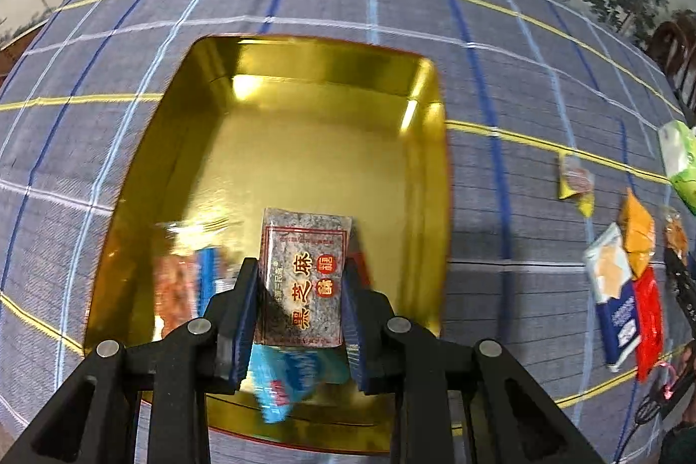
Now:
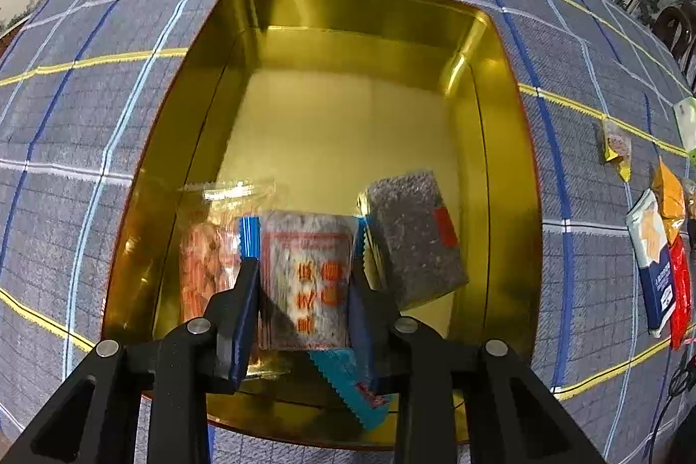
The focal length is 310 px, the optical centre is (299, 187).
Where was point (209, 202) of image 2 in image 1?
[176, 236]
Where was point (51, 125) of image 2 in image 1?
[49, 156]
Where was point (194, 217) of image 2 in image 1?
[164, 248]
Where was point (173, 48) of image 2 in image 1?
[153, 92]
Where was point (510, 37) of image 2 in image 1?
[471, 73]
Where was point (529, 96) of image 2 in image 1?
[480, 136]
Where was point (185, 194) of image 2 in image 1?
[156, 230]
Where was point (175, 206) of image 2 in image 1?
[148, 237]
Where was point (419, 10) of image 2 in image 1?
[367, 61]
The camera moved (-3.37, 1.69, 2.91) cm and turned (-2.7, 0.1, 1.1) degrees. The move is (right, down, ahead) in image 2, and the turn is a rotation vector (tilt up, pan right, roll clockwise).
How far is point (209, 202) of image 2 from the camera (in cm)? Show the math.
Match in image 1: (176, 236)
Lens distortion: too large to triangulate
Estimated depth ≈ 16.0 cm
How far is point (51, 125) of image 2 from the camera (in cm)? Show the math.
Match in image 1: (49, 156)
Lens distortion: too large to triangulate
Estimated depth ≈ 20.0 cm
